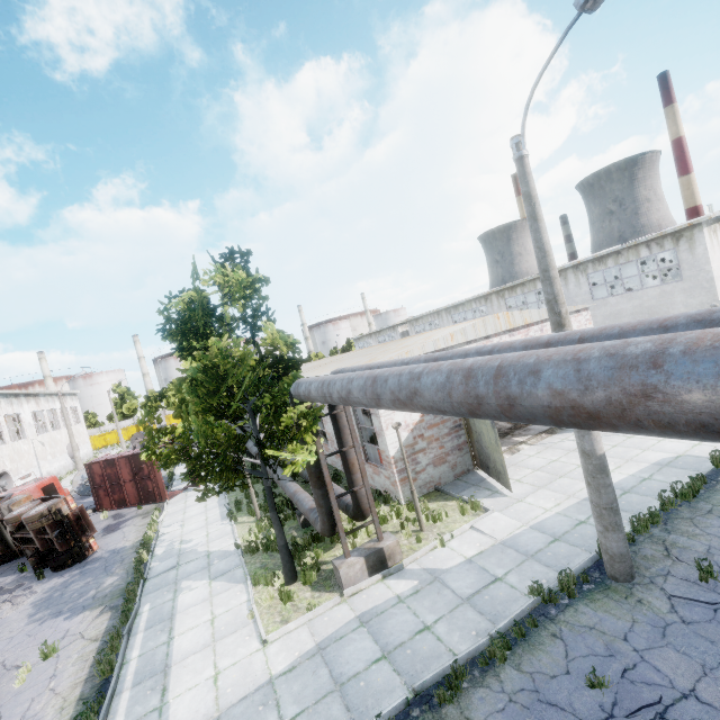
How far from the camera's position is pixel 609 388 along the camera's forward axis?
6.73 ft

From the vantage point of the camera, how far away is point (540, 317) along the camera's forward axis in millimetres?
16078

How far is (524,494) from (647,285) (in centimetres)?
3820

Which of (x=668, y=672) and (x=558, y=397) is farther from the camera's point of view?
(x=668, y=672)

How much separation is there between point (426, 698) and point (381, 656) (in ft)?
3.95

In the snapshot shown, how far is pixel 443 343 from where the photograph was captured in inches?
543

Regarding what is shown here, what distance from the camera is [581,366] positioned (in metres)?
2.24

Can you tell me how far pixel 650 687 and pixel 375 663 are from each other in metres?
4.30

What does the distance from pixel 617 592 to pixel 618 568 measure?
1.38ft

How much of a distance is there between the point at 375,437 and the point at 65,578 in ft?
45.5

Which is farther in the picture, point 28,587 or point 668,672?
point 28,587

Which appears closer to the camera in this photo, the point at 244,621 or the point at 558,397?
the point at 558,397

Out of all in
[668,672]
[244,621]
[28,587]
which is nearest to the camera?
[668,672]

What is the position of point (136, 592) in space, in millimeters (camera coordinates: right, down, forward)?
(-6790, 7063, 10945)

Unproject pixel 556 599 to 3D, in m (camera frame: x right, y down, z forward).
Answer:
(3.82, 4.65, 7.01)

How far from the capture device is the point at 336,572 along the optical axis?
9.10 m

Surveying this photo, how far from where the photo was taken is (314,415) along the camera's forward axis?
8547 mm

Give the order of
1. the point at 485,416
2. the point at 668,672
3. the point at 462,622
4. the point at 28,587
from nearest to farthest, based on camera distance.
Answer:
the point at 485,416
the point at 668,672
the point at 462,622
the point at 28,587

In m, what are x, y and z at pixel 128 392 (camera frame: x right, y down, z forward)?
(-47.96, 6.65, 74.69)

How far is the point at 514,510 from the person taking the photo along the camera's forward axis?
1066 centimetres

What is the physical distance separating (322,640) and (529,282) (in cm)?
3134

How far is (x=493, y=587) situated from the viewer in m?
7.83

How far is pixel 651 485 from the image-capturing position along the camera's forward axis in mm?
10125
